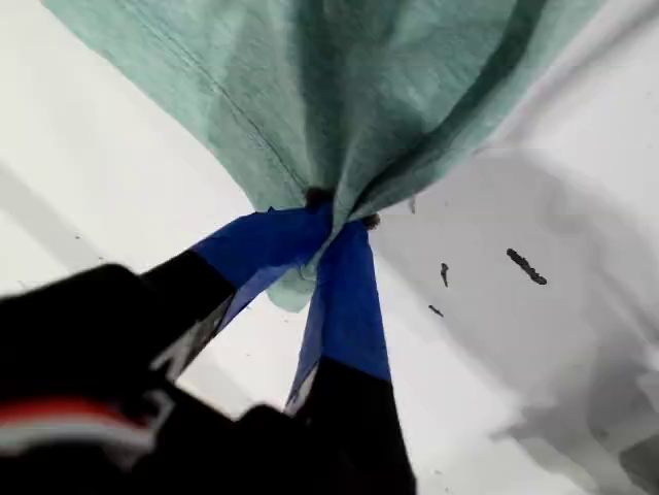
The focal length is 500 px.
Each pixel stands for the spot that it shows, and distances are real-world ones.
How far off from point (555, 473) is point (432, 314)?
0.294 feet

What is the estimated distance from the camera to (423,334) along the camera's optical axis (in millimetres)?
196

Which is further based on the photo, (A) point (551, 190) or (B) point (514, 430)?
(B) point (514, 430)

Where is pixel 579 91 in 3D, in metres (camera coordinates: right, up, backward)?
(0.063, 0.039, -0.127)

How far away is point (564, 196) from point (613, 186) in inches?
0.48

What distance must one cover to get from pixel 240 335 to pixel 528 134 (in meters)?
0.158

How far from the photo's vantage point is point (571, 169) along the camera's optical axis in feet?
0.456

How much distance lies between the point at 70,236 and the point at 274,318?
0.374ft

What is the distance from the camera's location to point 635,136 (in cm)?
12.7

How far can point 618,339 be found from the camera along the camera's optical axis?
0.164 m

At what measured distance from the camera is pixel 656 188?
13.1 centimetres

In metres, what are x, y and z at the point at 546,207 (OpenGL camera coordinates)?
(0.064, 0.012, -0.148)

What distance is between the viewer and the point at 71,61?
0.625 feet

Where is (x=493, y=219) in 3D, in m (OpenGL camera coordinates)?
(0.052, 0.009, -0.157)

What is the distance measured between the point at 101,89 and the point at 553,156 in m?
0.160

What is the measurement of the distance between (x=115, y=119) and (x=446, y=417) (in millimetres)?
181

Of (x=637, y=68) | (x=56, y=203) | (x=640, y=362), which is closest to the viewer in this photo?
(x=637, y=68)

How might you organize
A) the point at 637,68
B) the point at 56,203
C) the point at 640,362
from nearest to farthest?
the point at 637,68 → the point at 640,362 → the point at 56,203

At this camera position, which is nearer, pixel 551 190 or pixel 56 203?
pixel 551 190

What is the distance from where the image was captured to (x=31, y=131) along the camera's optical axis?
22.2 cm

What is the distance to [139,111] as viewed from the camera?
191 millimetres

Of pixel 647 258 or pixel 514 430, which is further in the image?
pixel 514 430

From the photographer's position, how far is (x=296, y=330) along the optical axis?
0.731 feet
